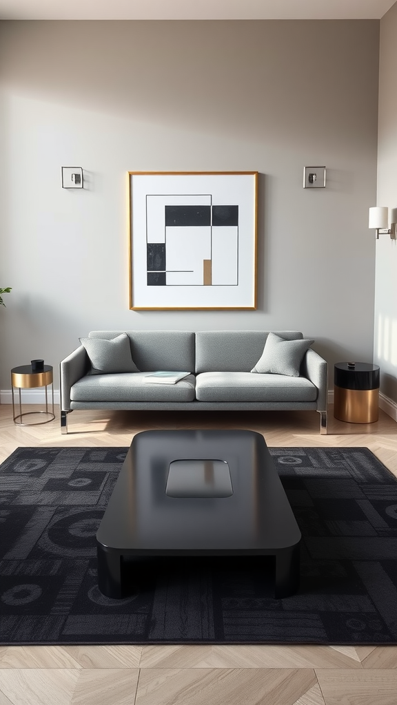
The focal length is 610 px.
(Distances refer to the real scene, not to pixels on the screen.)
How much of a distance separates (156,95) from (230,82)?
25.0 inches

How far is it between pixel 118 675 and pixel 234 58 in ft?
15.4

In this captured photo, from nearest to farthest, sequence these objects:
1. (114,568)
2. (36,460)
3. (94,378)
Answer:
(114,568), (36,460), (94,378)

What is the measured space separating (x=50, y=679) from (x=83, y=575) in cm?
60

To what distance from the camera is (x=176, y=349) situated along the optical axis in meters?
5.12

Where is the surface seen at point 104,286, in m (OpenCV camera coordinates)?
(-0.83, -0.58, 5.32)

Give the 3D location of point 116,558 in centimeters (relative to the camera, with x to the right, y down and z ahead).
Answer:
(-31, 78, 229)

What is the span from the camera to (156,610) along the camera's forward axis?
2.29 metres

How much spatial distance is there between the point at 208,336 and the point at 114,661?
3.32 m

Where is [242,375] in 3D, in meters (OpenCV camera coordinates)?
(0.35, 0.18, 4.82)

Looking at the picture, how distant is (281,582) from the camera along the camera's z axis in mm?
2324

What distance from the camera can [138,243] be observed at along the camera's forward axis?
5262mm

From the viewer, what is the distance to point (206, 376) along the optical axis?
15.9 ft

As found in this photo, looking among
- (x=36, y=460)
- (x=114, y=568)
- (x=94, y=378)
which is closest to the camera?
(x=114, y=568)

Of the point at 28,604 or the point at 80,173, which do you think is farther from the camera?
the point at 80,173

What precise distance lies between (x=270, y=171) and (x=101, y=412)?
2.52m

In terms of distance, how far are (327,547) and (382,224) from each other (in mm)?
2898

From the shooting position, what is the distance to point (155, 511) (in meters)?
2.56

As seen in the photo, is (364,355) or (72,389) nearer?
(72,389)

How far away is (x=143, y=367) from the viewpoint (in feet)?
16.9

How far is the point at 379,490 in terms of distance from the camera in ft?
11.4

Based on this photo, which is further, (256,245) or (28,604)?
(256,245)

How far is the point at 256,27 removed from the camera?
5023mm
